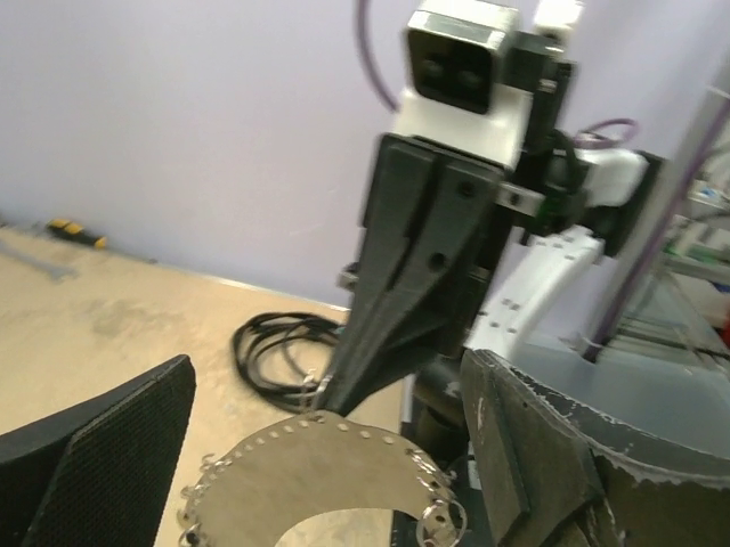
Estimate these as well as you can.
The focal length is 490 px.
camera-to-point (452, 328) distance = 24.3cm.
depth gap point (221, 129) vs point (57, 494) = 65.3cm.
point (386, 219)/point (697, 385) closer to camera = Point (386, 219).
